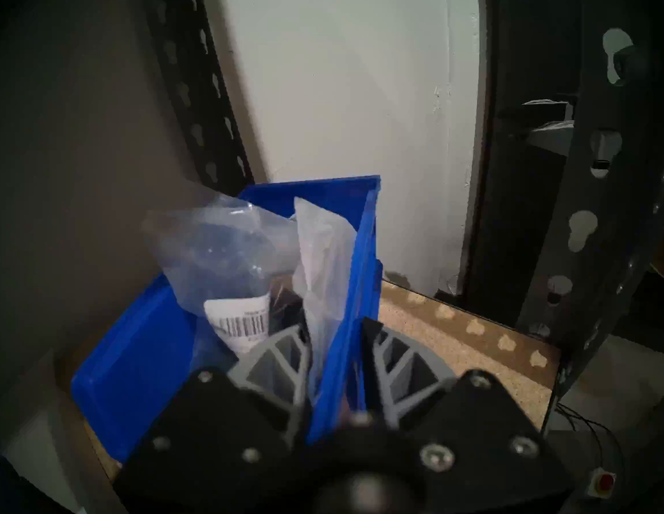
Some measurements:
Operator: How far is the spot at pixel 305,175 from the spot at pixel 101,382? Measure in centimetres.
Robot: The spot at pixel 101,382 lies at a distance from the spot at pixel 305,175 of about 34.3 centimetres.
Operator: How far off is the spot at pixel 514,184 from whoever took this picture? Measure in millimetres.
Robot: The spot at pixel 514,184 lies at roughly 682 millimetres from the camera.
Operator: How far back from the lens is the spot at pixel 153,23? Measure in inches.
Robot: From where the picture was taken, the spot at pixel 153,23 is about 7.4 inches away.
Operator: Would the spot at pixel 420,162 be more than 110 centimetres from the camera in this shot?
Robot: Nope
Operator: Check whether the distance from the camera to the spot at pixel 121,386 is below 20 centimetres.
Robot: Yep
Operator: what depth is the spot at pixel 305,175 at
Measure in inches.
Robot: The distance from the camera to the spot at pixel 305,175 is 15.4 inches.
